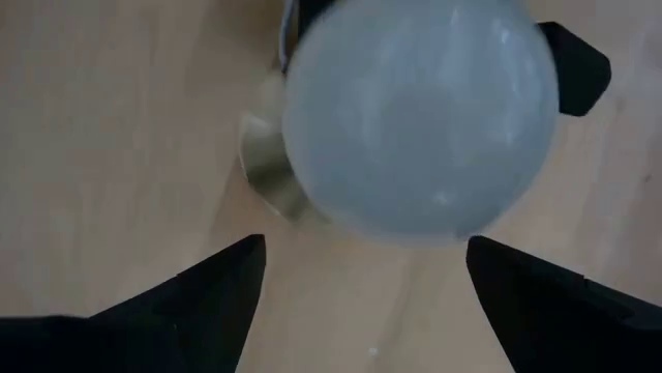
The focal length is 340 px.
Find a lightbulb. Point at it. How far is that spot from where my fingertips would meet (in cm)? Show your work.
Where the fingertips would meet: pixel (364, 245), depth ≈ 10.9 cm
Lightbulb: pixel (418, 119), depth ≈ 6.9 cm
Forward = object depth − fingertip depth = 6.9 − 10.9 = -4.0 cm
Right of the fingertips ≈ 0.7 cm
Down from the fingertips ≈ -3.3 cm
Straight-line distance = √(forward² + right² + down²) = √((-4.0)² + 0.7² + (-3.3)²) = 5.2 cm
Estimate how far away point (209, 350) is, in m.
0.073
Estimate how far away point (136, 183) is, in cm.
19.7
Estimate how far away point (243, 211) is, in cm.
21.2
